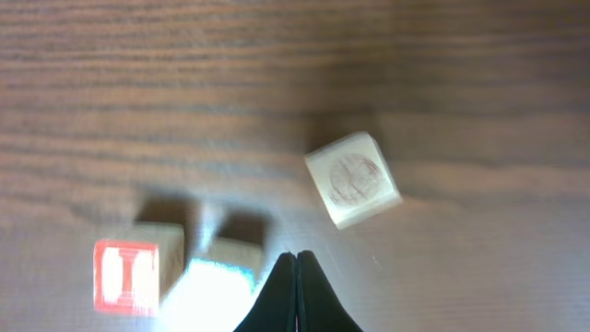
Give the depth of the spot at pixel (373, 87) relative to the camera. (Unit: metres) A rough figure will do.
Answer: Its depth is about 0.15 m.
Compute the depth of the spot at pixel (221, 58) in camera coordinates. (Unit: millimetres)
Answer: It's roughly 154 mm from the lens.
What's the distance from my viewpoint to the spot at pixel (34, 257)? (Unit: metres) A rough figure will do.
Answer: I'd say 0.17 m.
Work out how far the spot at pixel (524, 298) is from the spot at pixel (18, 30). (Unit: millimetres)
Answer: About 304 mm, straight-line.
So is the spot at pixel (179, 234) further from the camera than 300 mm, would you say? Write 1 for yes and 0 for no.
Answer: 0
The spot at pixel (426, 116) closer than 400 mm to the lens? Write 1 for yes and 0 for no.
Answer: 1
